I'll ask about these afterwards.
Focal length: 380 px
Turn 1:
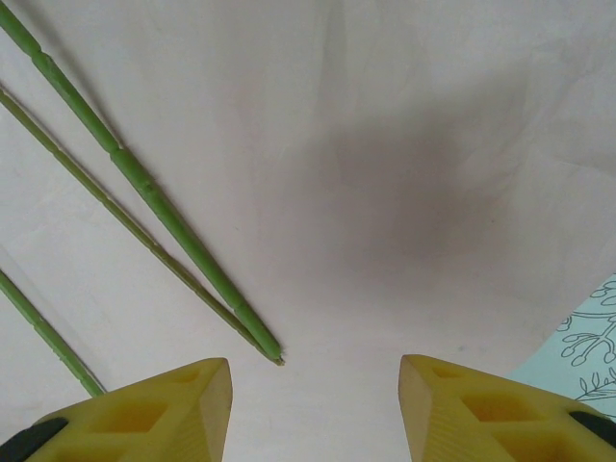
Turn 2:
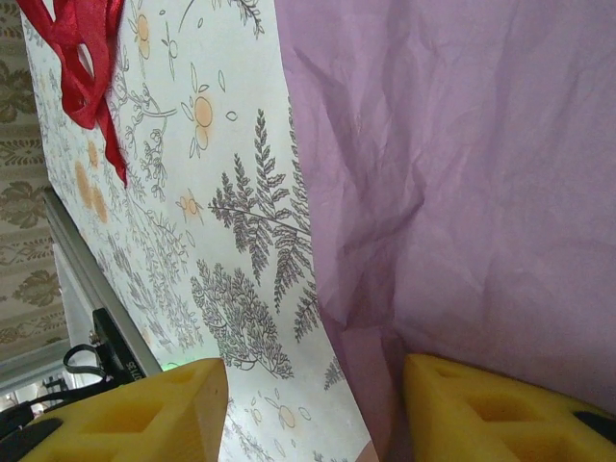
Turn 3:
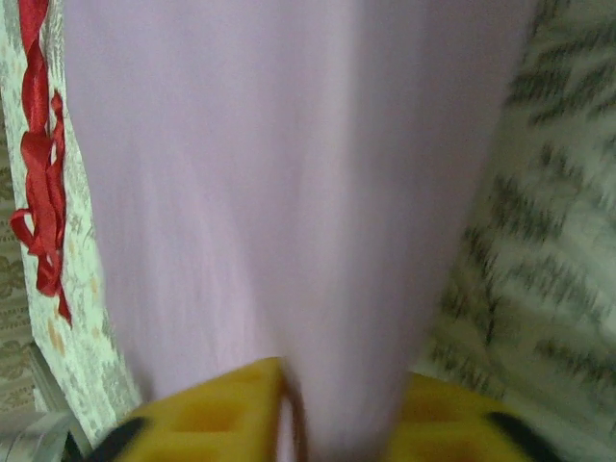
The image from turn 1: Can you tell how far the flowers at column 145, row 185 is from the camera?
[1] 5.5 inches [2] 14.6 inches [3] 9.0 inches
1

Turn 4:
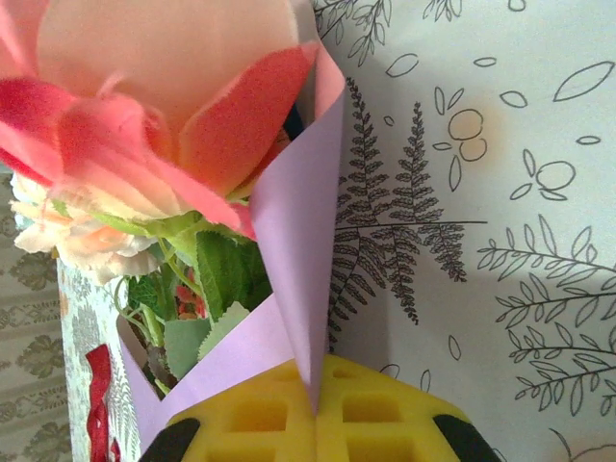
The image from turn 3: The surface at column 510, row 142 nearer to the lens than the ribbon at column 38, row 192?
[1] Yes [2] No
1

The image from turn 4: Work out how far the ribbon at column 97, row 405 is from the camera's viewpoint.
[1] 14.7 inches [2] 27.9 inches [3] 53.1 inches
1

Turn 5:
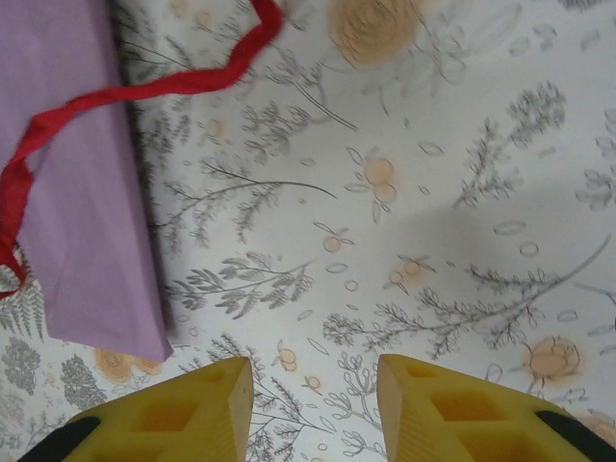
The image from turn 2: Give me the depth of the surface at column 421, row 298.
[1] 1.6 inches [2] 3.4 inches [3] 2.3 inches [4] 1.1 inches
2

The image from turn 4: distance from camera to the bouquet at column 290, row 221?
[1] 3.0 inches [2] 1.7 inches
1

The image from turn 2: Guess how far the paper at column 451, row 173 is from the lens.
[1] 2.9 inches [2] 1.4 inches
1

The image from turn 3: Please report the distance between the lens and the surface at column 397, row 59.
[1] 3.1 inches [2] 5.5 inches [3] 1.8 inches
1

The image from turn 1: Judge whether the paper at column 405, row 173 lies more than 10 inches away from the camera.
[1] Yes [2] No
2

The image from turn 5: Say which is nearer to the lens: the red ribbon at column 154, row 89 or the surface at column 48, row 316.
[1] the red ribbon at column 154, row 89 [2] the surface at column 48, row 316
1

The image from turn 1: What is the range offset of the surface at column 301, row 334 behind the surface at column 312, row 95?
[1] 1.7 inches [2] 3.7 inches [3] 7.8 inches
1

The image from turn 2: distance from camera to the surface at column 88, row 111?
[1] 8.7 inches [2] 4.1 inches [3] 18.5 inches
1

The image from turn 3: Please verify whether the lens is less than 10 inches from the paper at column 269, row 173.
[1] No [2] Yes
2

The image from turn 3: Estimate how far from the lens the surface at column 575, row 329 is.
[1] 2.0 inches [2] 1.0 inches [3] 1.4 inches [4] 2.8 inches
4

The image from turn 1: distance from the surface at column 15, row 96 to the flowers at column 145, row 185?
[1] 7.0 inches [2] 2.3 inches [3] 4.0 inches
2

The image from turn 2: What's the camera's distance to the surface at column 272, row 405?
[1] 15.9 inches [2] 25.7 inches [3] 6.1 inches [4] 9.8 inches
3

